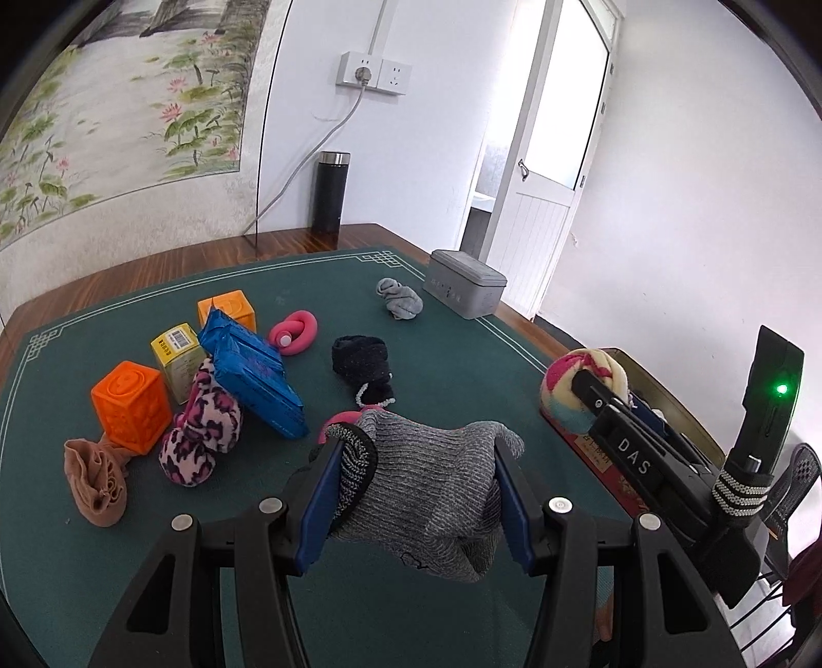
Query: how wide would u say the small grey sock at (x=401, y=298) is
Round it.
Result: 4 centimeters.
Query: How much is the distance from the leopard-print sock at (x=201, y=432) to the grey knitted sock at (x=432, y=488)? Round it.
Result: 16 centimeters.
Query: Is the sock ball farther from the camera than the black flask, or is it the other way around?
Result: The black flask.
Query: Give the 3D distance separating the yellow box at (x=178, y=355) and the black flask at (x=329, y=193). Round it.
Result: 53 centimeters.
